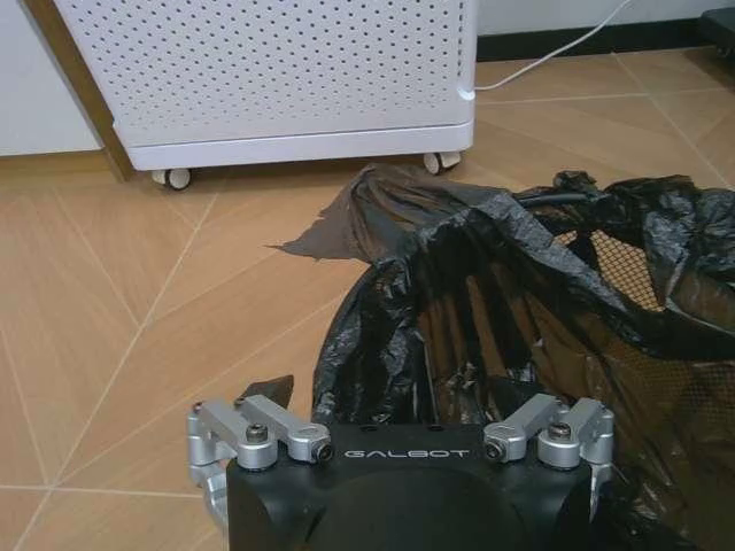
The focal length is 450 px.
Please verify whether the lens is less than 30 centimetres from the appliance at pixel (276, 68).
Nope.
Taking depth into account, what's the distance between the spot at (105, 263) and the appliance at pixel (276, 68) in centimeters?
37.3
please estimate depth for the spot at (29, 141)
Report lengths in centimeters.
79.0
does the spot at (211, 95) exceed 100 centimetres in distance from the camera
Nope.
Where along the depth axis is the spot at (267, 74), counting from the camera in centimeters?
63.5
